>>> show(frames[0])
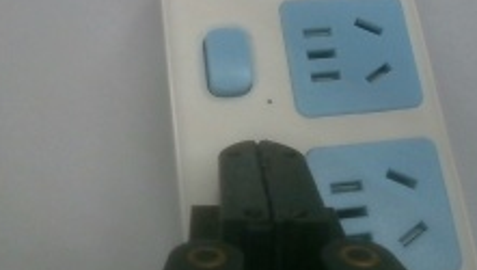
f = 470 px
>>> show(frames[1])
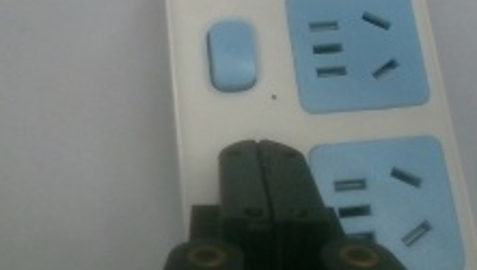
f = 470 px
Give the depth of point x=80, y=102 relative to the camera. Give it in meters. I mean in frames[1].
0.14 m
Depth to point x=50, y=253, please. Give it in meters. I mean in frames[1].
0.13 m
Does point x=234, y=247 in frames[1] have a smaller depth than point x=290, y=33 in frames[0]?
yep
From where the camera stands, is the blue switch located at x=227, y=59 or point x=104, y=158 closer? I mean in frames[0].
the blue switch located at x=227, y=59
